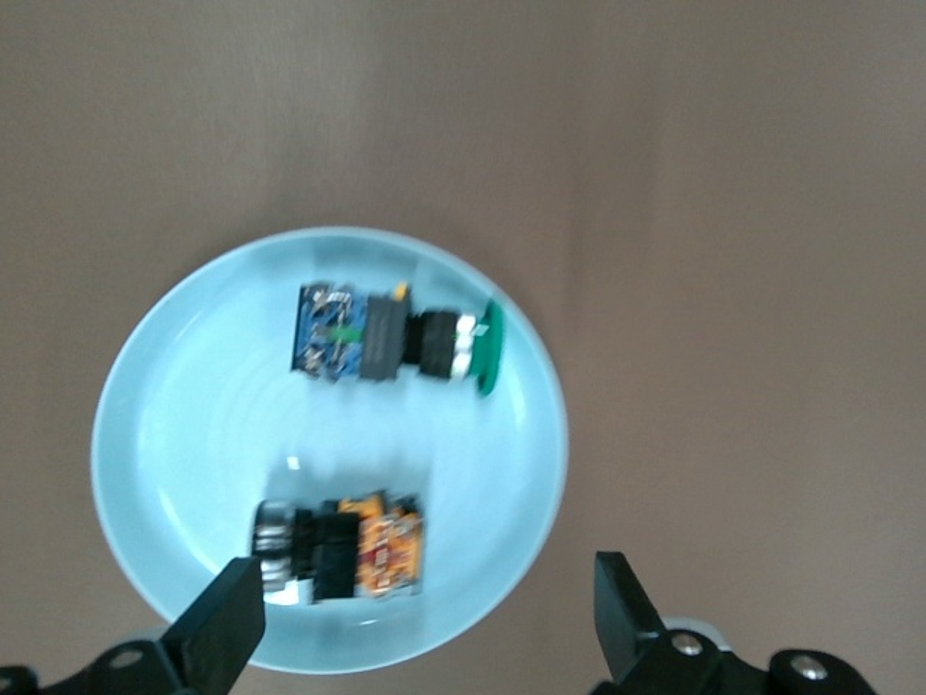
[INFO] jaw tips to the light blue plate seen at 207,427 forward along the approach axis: 7 centimeters
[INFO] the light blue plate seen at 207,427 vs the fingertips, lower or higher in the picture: higher
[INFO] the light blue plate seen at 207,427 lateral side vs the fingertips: left
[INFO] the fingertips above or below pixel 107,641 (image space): above
